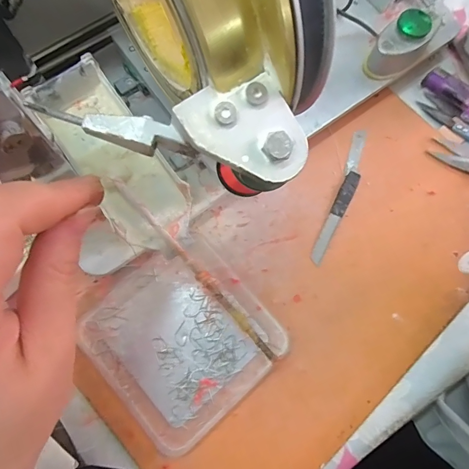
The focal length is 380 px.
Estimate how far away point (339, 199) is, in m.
0.280
